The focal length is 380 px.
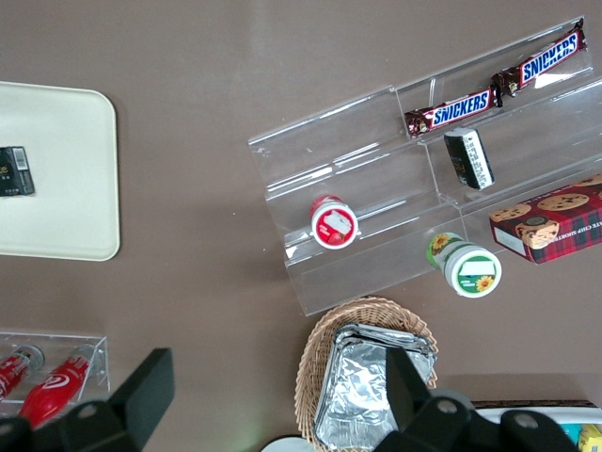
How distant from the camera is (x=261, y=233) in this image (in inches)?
23.63

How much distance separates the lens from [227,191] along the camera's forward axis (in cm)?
58.4

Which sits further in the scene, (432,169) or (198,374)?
(198,374)

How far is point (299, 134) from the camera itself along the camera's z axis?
55.7cm

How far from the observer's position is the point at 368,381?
0.56 m

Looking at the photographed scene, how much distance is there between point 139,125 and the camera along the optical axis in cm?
55.8

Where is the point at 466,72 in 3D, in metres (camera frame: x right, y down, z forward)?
(0.232, -0.219, 0.547)

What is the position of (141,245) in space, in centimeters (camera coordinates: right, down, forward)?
(-26.5, 3.5, 60.1)

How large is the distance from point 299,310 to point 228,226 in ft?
0.61

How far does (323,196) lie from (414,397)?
17.87 inches

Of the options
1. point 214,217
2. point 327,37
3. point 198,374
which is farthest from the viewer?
point 198,374

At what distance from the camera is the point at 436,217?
22.54 inches

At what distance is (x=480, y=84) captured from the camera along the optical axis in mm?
551

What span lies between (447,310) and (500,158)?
26.1 cm

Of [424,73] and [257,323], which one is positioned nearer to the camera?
[424,73]

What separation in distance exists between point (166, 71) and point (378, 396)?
0.57m

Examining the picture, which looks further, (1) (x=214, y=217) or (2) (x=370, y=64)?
(1) (x=214, y=217)

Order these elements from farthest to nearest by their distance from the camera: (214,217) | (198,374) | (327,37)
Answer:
(198,374)
(214,217)
(327,37)

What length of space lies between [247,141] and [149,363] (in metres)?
0.47

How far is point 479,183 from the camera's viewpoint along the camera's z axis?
0.45 metres

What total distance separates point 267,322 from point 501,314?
1.309 feet

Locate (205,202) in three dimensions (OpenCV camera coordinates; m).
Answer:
(-0.159, -0.032, 0.587)

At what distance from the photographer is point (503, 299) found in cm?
63.3
